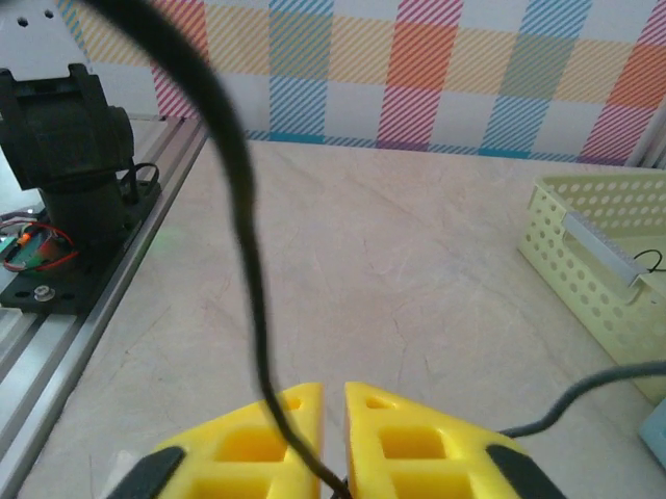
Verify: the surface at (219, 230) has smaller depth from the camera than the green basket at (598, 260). no
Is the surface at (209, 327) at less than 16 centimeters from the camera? no
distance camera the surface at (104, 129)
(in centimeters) 30.8 centimeters
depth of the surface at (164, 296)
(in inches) 13.5 inches
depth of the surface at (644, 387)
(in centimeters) 29.9 centimeters
